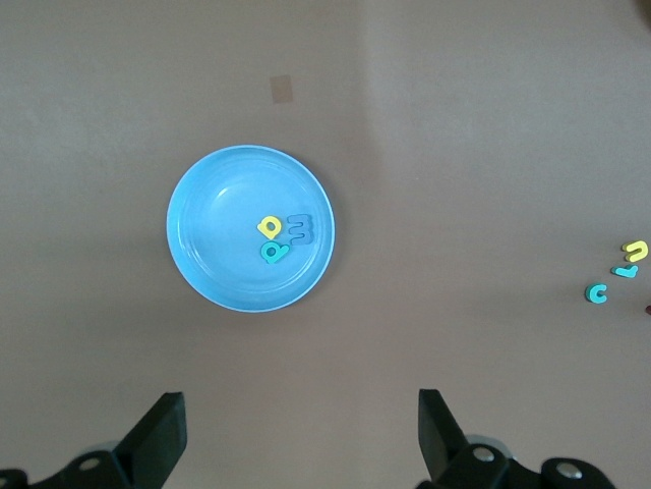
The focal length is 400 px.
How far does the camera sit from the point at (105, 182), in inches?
Approximately 18.8 in.
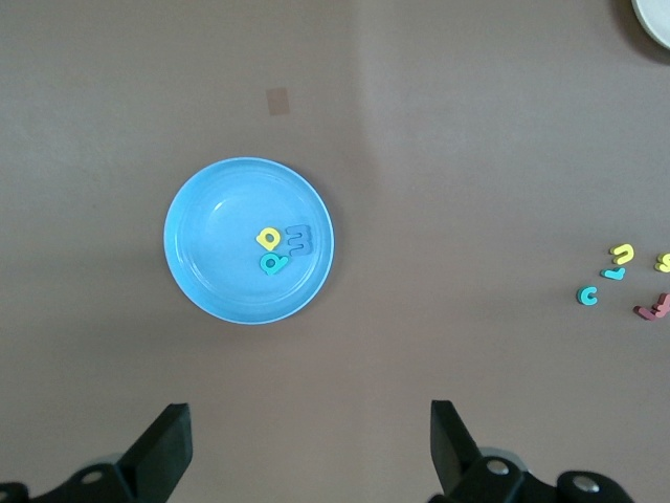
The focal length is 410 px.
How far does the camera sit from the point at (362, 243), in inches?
Approximately 19.9 in.
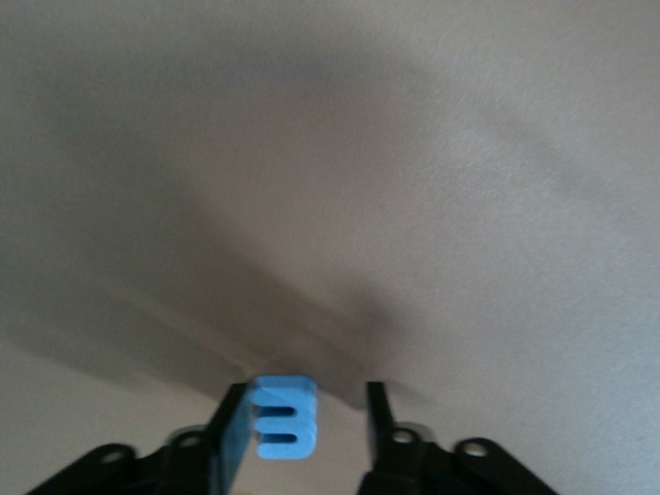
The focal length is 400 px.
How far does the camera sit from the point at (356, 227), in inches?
Approximately 5.4 in.
